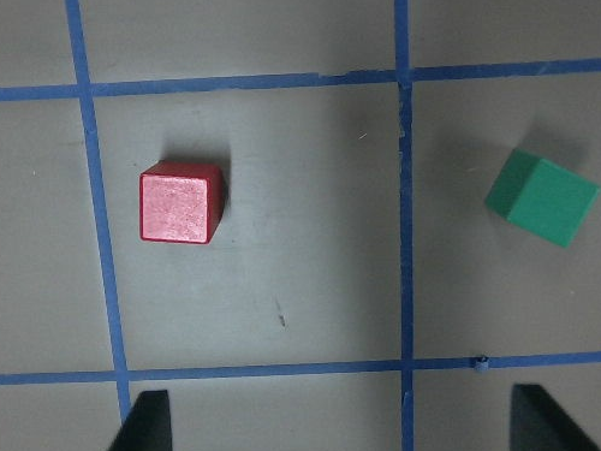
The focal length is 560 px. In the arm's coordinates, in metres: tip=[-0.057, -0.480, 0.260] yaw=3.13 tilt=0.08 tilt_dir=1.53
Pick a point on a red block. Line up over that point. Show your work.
Red block: pixel (182, 194)
Spot straight below the gripper: (311, 204)
Error right in the image ≈ -0.090 m
Error up in the image ≈ 0.020 m
Image right, in the arm's axes = (cos(yaw), sin(yaw)) = (cos(3.13), sin(3.13)) = (-1.000, 0.012)
Image up, in the arm's axes = (-sin(yaw), cos(yaw)) = (-0.012, -1.000)
Move = error right × image right + error up × image up = -0.090 × (-1.000, 0.012) + 0.020 × (-0.012, -1.000) = (0.090, -0.021) m
New position = tip + move = (-0.057, -0.480) + (0.090, -0.021) = (0.033, -0.501) m
Length of the move = √(0.090² + (-0.021)²) = 0.092 m
Lined up already (within 0.02 m)? 0.092 ≥ 0.02, so no
